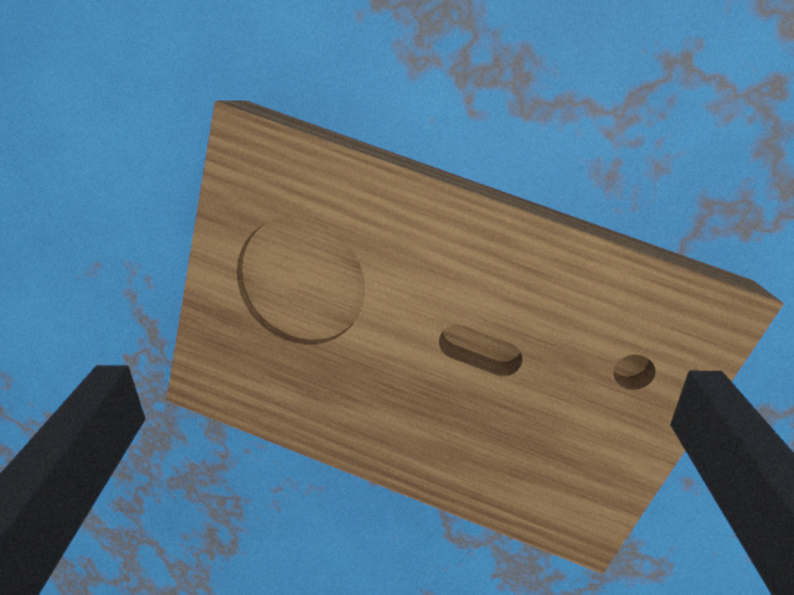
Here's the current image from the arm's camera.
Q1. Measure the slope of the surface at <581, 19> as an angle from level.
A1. Approximately 0 deg.

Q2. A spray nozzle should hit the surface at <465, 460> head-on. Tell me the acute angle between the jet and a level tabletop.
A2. Approximately 90 deg.

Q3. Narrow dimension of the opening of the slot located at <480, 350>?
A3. Approximately 1.3 cm.

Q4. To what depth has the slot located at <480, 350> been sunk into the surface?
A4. Approximately 1.1 cm.

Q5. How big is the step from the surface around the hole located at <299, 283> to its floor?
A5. Approximately 0.4 cm.

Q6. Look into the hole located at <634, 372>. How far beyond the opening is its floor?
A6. Approximately 0.9 cm.

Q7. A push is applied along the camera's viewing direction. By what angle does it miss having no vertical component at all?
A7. Approximately 67 deg.

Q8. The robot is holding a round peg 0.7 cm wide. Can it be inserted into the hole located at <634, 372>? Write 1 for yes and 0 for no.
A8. 1

